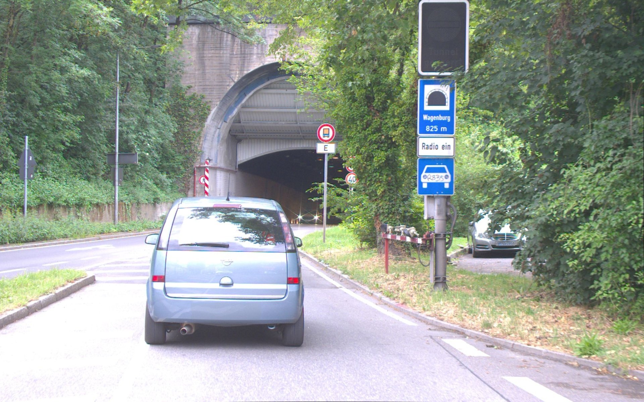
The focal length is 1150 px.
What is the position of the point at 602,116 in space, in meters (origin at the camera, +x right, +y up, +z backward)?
(3.51, 0.99, -14.25)

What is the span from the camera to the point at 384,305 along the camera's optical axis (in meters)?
18.0

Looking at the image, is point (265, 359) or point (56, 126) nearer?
point (265, 359)

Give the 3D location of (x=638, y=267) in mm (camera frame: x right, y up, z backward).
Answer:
(3657, -805, -13179)

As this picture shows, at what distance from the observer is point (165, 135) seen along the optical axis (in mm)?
59411

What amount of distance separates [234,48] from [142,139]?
16940 mm

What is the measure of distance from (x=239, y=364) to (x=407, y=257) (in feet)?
46.4

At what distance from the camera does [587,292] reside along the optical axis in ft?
48.6

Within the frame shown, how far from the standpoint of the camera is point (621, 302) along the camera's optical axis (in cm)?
1432

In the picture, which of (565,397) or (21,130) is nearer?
(565,397)

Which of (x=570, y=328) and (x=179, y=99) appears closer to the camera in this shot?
(x=570, y=328)

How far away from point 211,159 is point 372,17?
52942 mm

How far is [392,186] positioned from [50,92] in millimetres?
25513

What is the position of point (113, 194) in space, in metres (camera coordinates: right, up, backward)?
(-9.17, 0.11, -51.16)

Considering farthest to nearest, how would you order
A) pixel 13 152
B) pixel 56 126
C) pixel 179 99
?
pixel 179 99, pixel 56 126, pixel 13 152

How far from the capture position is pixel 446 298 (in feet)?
55.4

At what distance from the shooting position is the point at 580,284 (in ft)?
49.9

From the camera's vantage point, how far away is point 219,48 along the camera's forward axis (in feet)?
240

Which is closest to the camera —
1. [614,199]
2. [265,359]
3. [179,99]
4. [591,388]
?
[591,388]

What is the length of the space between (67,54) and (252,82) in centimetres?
3195

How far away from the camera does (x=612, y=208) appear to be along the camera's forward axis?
44.6 feet

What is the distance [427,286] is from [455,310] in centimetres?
372

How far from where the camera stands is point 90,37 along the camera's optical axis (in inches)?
1934
